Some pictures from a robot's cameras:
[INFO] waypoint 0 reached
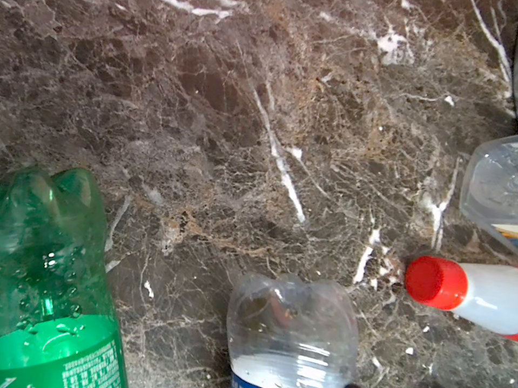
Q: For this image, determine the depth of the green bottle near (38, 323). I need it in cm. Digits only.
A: 11.8
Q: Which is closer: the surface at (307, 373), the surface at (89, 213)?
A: surface at (89, 213)
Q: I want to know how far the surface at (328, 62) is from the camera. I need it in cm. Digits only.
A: 27.3
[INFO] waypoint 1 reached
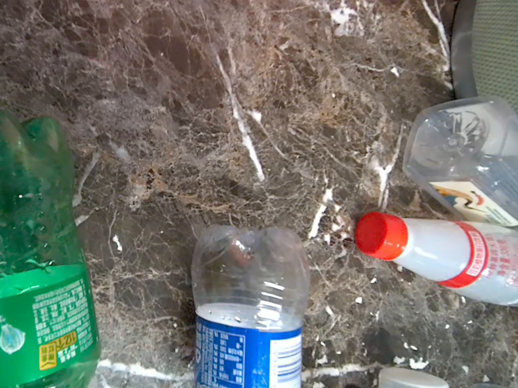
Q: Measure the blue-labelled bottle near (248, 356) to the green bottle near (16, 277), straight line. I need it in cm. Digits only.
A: 11.4
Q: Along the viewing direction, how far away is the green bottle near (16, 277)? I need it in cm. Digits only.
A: 11.9
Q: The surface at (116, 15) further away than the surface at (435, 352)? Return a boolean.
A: False
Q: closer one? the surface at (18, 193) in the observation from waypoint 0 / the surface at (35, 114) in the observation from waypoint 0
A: surface at (18, 193) in the observation from waypoint 0
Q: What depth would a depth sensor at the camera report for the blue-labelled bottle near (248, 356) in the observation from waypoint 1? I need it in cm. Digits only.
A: 18.2
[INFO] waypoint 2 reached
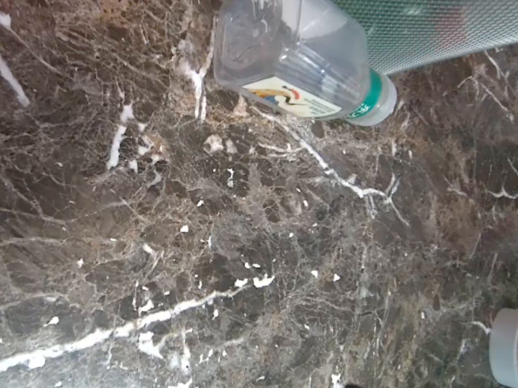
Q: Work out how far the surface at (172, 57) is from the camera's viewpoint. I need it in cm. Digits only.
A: 23.1
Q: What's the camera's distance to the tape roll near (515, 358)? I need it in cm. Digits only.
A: 53.7
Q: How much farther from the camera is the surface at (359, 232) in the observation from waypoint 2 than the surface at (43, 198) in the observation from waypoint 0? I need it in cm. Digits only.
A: 24.4
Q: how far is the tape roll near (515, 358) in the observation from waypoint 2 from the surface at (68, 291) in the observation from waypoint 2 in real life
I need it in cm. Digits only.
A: 54.9
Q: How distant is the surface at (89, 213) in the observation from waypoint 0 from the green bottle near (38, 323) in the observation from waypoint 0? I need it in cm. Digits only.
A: 4.6
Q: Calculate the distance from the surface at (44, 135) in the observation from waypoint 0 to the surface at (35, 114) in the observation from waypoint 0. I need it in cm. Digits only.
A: 1.2
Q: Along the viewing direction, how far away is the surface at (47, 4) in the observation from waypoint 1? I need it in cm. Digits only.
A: 18.3
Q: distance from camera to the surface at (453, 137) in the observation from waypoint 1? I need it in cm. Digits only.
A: 30.9
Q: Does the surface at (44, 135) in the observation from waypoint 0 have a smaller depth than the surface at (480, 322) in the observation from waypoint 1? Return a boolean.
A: True
